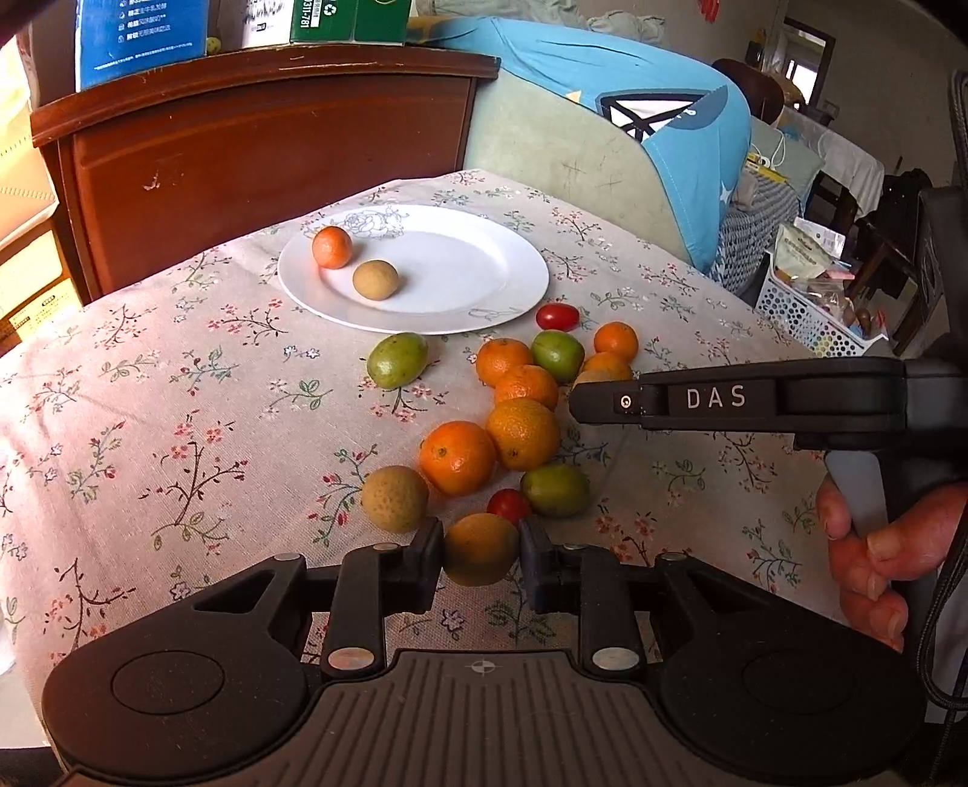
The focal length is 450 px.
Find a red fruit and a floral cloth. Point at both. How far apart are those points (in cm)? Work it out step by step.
Red fruit: at (552, 315), depth ~ 29.7 cm
Floral cloth: at (193, 427), depth ~ 19.8 cm
Gap across the image ~ 21.0 cm
Depth gap = 29.7 - 19.8 = 9.9 cm
Distance = sqrt(gap across the image**2 + depth gap**2) = sqrt(21.0**2 + 9.9**2) = 23.2 cm
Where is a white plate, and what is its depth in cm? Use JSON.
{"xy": [469, 274], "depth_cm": 33.3}
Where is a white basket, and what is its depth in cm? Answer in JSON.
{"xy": [781, 304], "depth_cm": 105.6}
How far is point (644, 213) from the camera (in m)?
0.42
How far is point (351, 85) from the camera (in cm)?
32.7
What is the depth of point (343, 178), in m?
0.40
